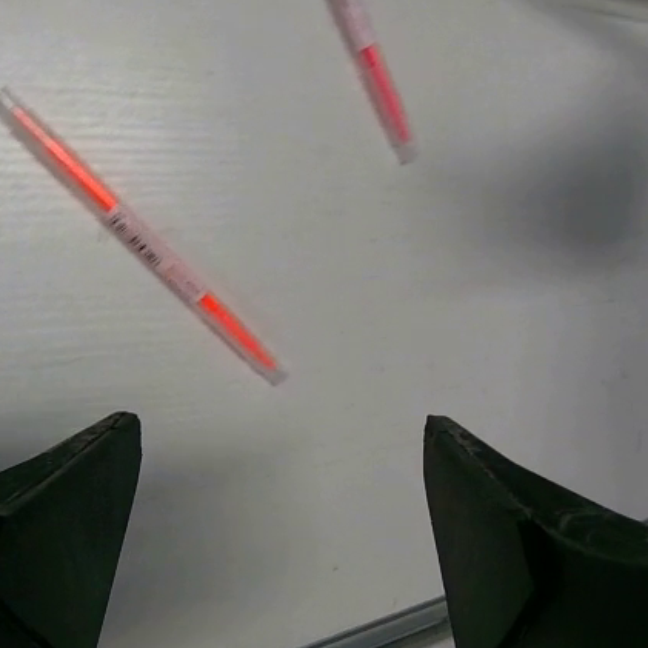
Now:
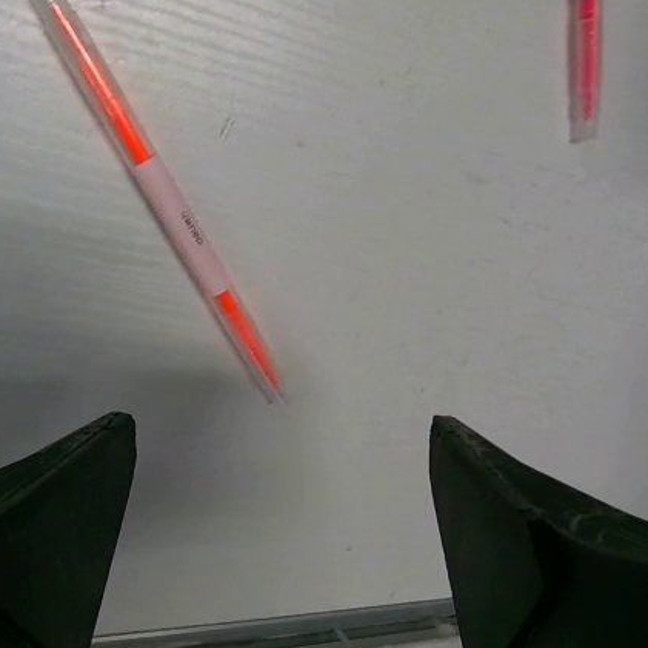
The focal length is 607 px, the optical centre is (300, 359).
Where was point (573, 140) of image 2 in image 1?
[403, 162]
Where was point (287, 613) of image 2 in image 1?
[300, 647]
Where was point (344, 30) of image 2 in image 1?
[173, 138]
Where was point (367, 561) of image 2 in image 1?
[359, 576]
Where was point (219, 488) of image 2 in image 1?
[195, 546]
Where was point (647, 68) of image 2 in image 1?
[442, 88]
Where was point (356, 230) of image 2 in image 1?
[240, 289]
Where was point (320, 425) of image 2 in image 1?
[269, 463]
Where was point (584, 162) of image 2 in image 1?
[419, 175]
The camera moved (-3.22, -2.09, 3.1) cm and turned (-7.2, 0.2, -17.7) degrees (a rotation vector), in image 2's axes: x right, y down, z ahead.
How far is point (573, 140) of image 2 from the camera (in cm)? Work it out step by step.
In image 1: (403, 162)
Lens distortion: small
With the camera's turn undone = (403, 162) rotated by (7.2, -0.2, 17.7) degrees = (475, 118)
Parallax in x = 475 - 573 = -98 px
Pixels from centre = 475 - 300 = 175 px
Depth = (focal length * move right - pixels from centre * move ahead) / parallax = (607 * (-3.22) - 175 * 3.1) / (-98) = (-1954.54 - 542.5) / (-98) = -2497.04 / (-98) = 25.5 cm
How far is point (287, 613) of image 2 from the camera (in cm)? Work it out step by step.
In image 1: (300, 647)
Lens distortion: small
With the camera's turn undone = (300, 647) rotated by (7.2, -0.2, 17.7) degrees = (226, 546)
Parallax in y = 546 - 613 = -67 px
Pixels from centre = 546 - 359 = 187 px
Depth = (focal length * move down - pixels from centre * move ahead) / parallax = (607 * (-2.09) - 187 * 3.1) / (-67) = (-1268.63 - 579.7) / (-67) = -1848.33 / (-67) = 27.6 cm
